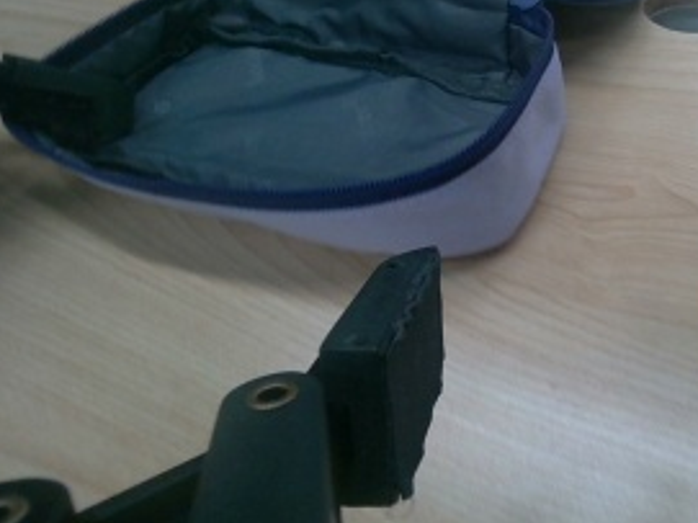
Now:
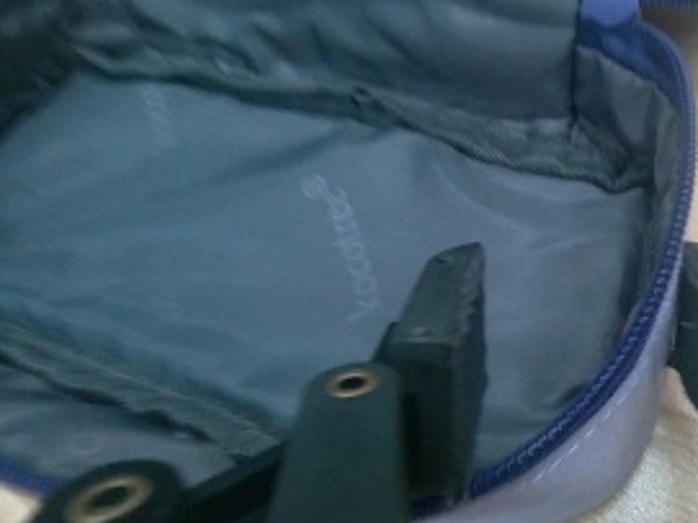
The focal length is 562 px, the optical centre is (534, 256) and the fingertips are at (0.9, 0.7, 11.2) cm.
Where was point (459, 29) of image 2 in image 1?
[444, 16]
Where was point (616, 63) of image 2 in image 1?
[528, 31]
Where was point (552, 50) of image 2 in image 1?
[495, 26]
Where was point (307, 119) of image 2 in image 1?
[348, 70]
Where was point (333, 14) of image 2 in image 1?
[371, 8]
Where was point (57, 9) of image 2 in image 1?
[204, 2]
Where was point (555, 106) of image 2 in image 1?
[500, 63]
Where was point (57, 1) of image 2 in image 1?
out of view
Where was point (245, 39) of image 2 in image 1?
[316, 24]
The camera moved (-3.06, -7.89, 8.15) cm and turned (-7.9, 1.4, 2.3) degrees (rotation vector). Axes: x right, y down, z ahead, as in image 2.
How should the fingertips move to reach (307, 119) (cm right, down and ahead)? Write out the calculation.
Match in image 1: (348, 70)
Lens distortion: small
Without the rotation = (348, 70) rotated by (7.9, -1.4, -2.3) degrees = (312, -14)
Shift in y = -14 - 119 = -133 px
Pixels from centre = -14 - 256 = -270 px
Depth = (focal length * move down - pixels from centre * move ahead) / shift = (562 * (-7.89) - (-270) * 8.15) / (-133) = (-4434.18 - (-2200.5)) / (-133) = -2233.68 / (-133) = 16.8 cm
Right of the camera = (x - centre x) * depth / focal length = (307 - 534) * 16.8 / 562 = -6.8 cm
Down from the camera = (y - centre y) * depth / focal length = (119 - 256) * 16.8 / 562 = -4.1 cm
From the fingertips = (right, down, depth) - fingertips = (-6.8, -4.1, 16.8) - (0.9, 0.7, 11.2) = (-7.7, -4.8, 5.6) cm
Between the fingers? no
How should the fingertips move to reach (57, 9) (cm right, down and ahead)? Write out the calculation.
Match in image 1: (204, 2)
Lens distortion: small
Without the rotation = (204, 2) rotated by (7.9, -1.4, -2.3) degrees = (147, -88)
Shift in y = -88 - 9 = -97 px
Pixels from centre = -88 - 256 = -344 px
Depth = (focal length * move down - pixels from centre * move ahead) / shift = (562 * (-7.89) - (-344) * 8.15) / (-97) = (-4434.18 - (-2803.6)) / (-97) = -1630.58 / (-97) = 16.8 cm
Right of the camera ≈ -14.4 cm
Down from the camera ≈ -7.5 cm
From the fingertips = (right, down, depth) - fingertips = (-14.4, -7.5, 16.8) - (0.9, 0.7, 11.2) = (-15.3, -8.2, 5.6) cm
Between the fingers? no
